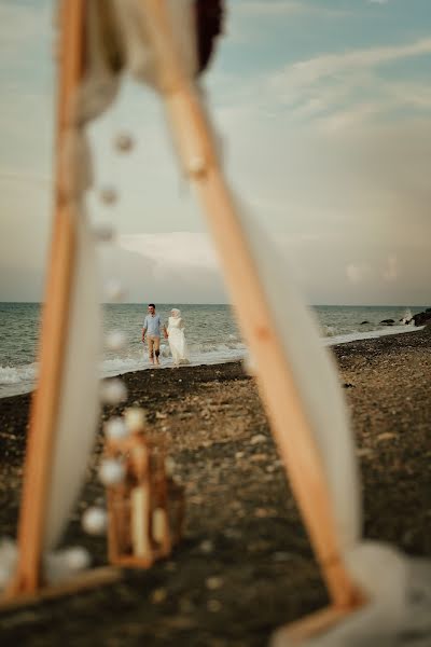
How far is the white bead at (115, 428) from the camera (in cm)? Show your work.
Endpoints: (104, 430), (127, 430)
Actual size ~ 15.9 cm
Size in pixels = 127 - 104 = 23 px
Focal length ~ 560 px
Distance from the camera = focal length * actual size / size in pixels = 560 * 15.9 / 23 = 387.1 cm
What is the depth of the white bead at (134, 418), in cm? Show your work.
Endpoints: (135, 407), (135, 432)
Actual size ~ 17.6 cm
Size in pixels = 432 - 407 = 25 px
Distance from the camera = focal length * actual size / size in pixels = 560 * 17.6 / 25 = 394.2 cm
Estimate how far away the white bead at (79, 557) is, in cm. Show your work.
Endpoints: (78, 546), (78, 571)
Actual size ~ 16.5 cm
Size in pixels = 571 - 546 = 25 px
Distance from the camera = focal length * actual size / size in pixels = 560 * 16.5 / 25 = 369.6 cm
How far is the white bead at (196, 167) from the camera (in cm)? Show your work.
Endpoints: (197, 157), (197, 176)
Actual size ~ 11.0 cm
Size in pixels = 176 - 157 = 19 px
Distance from the camera = focal length * actual size / size in pixels = 560 * 11.0 / 19 = 324.2 cm
